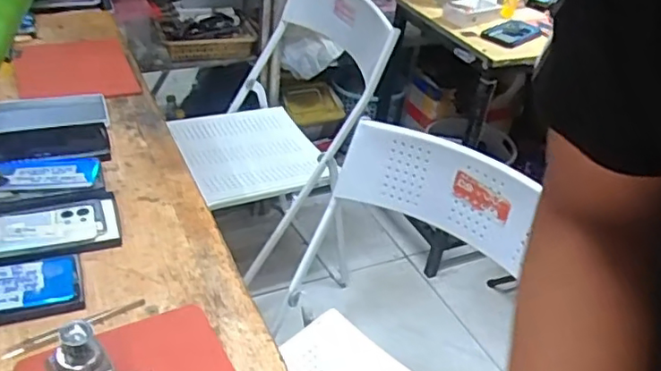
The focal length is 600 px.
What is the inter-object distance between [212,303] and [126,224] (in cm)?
17.7

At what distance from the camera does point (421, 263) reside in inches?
70.65

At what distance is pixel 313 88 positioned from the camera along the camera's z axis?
1.841 meters

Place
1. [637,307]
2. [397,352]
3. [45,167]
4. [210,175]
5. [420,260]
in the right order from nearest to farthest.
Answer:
[637,307] → [45,167] → [210,175] → [397,352] → [420,260]

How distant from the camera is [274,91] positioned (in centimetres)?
164.6

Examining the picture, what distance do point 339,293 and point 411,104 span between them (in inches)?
24.97

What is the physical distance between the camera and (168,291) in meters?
0.705

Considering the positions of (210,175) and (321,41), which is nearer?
(210,175)

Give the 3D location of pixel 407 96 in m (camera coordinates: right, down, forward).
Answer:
(0.237, -0.277, 1.870)

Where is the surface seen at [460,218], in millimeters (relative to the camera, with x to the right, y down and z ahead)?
(195, 50, 901)

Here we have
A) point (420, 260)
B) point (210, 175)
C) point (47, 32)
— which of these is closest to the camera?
point (47, 32)

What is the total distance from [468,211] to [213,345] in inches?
16.74

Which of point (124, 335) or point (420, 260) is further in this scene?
point (420, 260)

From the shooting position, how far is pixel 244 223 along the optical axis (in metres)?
1.796

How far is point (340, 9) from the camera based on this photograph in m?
1.394

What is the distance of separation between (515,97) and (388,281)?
0.729 metres

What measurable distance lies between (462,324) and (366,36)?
820 millimetres

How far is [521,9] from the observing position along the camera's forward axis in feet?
5.075

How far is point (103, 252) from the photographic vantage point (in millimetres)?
734

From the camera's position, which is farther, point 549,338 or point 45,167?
point 45,167

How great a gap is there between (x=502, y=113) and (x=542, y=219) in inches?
66.26

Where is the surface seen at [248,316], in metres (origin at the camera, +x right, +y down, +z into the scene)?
(-0.095, 0.153, 0.695)

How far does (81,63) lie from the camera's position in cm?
109.7
